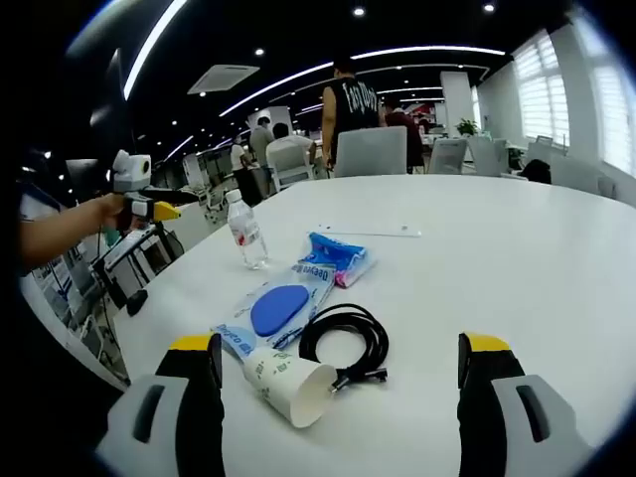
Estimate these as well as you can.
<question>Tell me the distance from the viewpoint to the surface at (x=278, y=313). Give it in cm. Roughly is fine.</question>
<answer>31 cm or so.</answer>
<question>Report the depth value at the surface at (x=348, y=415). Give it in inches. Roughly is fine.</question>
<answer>Approximately 7 in.</answer>
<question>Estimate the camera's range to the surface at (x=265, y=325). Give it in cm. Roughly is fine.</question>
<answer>It's about 29 cm away.</answer>
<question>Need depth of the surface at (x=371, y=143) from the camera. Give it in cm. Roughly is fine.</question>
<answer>Approximately 113 cm.</answer>
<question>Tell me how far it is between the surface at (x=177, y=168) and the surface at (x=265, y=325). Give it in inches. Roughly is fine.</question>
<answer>I get 266 in.</answer>
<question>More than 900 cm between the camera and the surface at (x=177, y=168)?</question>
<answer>No.</answer>
